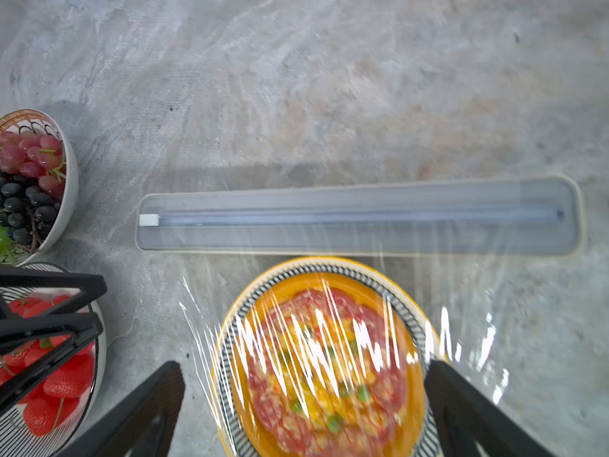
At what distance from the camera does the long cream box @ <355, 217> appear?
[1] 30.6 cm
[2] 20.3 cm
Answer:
[2]
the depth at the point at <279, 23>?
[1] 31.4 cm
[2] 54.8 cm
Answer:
[1]
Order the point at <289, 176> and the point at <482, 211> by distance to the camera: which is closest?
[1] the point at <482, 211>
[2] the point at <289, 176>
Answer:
[1]
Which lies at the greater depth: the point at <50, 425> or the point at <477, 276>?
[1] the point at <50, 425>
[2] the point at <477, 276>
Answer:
[1]
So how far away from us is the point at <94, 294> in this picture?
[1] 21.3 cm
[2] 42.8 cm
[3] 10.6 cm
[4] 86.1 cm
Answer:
[1]
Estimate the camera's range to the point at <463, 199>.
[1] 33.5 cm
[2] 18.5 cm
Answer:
[2]
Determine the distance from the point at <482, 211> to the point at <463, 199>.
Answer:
1.5 cm.
